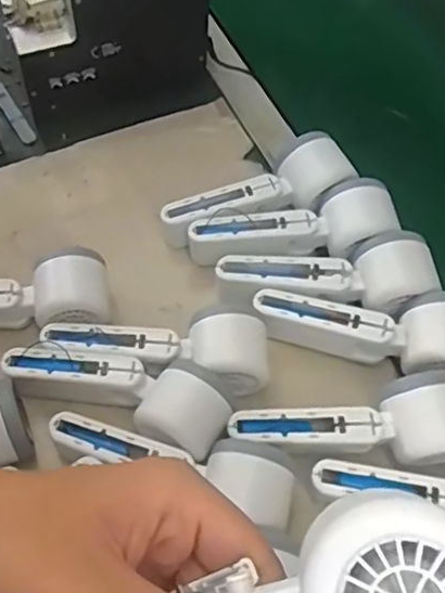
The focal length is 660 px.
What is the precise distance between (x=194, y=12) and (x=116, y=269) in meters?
0.26

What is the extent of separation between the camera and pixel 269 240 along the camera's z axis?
21.42 inches

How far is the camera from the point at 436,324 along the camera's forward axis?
0.49m

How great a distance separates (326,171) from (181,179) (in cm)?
13.3

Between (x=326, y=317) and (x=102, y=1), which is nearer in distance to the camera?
(x=326, y=317)

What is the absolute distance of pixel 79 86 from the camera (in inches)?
24.96

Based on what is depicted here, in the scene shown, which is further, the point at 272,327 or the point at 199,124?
the point at 199,124

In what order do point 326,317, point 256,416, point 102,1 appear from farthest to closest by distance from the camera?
point 102,1
point 326,317
point 256,416

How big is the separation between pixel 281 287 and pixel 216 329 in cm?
6.7

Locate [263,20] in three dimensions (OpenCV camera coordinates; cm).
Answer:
(6.8, -48.2, 117.4)

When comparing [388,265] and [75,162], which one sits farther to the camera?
[75,162]

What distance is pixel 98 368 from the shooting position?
465 mm

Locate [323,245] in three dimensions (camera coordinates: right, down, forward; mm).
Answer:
(82, -42, 560)

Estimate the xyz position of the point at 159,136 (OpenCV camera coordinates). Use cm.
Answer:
(-6.3, -15.6, 64.0)

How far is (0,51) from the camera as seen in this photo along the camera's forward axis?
2.125 feet

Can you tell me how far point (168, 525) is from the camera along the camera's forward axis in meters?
0.23

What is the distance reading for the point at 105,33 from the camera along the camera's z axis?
59.6cm

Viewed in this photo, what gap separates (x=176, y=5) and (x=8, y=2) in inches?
6.40

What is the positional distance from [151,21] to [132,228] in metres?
0.19

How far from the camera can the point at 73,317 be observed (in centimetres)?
48.8

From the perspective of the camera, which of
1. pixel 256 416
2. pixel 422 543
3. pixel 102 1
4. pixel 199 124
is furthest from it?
pixel 199 124

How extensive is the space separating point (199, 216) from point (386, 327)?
0.17 meters

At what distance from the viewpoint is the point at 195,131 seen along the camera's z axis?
0.65 m
